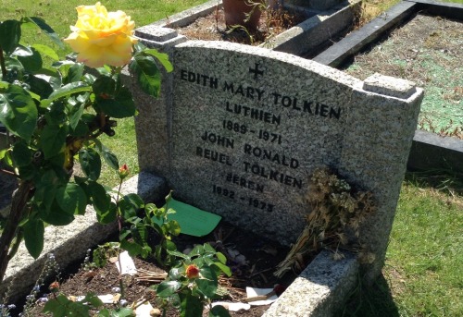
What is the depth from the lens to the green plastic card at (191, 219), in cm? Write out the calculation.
Edges: (167, 204), (218, 223)
Real span parallel to the image plane ≈ 32.0 cm
Span in pixels = sqrt((218 - 167)^2 + (223 - 204)^2) = 54 px
Focal length ≈ 640 px
Distance = focal length * real span / span in pixels = 640 * 32.0 / 54 = 379.3 cm
